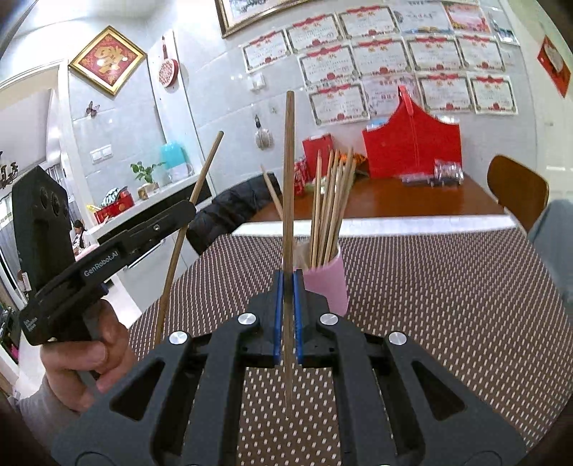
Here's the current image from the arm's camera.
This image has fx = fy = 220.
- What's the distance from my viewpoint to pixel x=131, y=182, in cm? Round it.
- 122 cm
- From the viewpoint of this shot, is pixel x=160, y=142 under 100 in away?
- Yes
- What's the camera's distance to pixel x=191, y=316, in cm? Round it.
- 38 cm
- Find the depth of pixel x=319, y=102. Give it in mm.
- 969 mm
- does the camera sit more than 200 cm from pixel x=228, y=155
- No
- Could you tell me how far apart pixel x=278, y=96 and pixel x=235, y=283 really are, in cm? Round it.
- 99 cm
